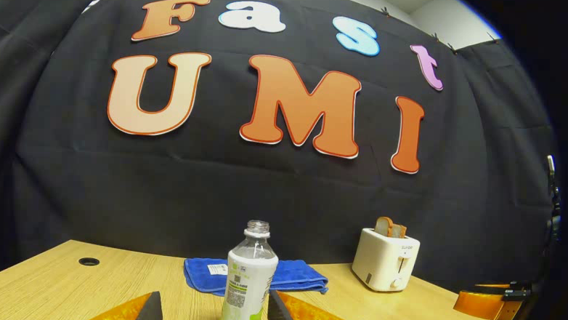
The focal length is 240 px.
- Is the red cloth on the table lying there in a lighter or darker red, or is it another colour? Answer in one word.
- Blue
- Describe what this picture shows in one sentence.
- A wooden table holds an open bottle, a folded blue cloth and a white toaster with bread in it, in front of a black curtain decorated with large letters reading "Fast UMI".
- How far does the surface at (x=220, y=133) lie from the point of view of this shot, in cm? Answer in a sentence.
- It's roughly 27.7 cm from the lens.
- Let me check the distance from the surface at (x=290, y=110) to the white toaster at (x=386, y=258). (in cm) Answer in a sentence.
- They're about 23.6 cm apart.
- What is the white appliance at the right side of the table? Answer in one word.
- Toaster
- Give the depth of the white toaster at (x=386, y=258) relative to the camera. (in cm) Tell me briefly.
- Depth: 23.3 cm.
